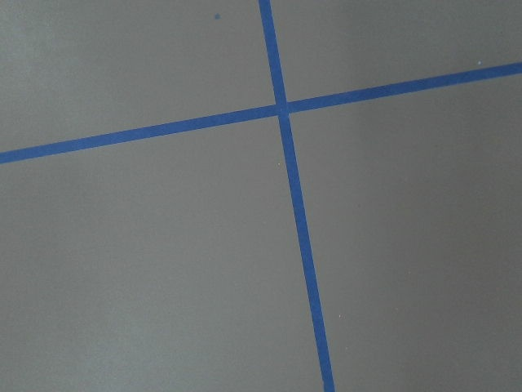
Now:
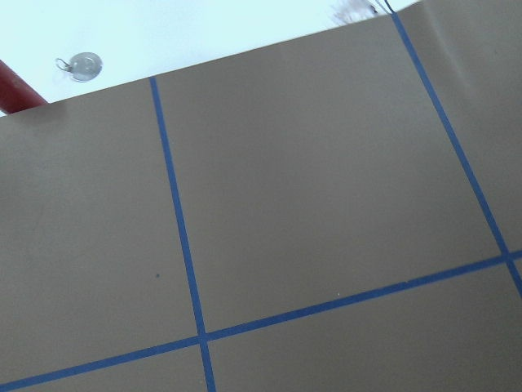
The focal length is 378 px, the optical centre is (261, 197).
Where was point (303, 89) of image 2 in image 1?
out of view
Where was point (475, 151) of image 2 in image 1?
out of view
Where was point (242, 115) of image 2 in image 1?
out of view
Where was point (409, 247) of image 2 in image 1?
out of view
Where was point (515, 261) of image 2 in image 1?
out of view
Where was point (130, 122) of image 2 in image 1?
out of view
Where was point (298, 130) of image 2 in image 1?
out of view
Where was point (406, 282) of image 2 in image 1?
out of view
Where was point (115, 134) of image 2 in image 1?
out of view
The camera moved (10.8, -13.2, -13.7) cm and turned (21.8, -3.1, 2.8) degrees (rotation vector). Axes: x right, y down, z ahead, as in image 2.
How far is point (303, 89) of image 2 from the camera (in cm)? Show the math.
Same point in image 1: out of view, so can't triangulate
Estimated depth: about 59.3 cm
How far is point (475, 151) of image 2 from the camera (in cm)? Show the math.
Same point in image 1: out of view, so can't triangulate
Estimated depth: about 54.1 cm
